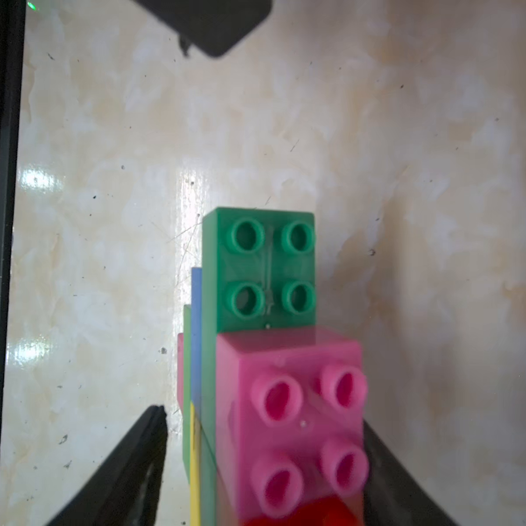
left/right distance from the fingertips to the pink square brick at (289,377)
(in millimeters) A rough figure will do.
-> Right 8 millimeters.
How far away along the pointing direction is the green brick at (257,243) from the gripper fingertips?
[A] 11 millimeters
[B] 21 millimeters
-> A
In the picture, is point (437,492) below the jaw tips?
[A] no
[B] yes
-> B
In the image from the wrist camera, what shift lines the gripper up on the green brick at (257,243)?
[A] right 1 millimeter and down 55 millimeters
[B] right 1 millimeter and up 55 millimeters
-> B
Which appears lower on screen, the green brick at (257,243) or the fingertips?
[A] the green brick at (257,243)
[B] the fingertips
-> B
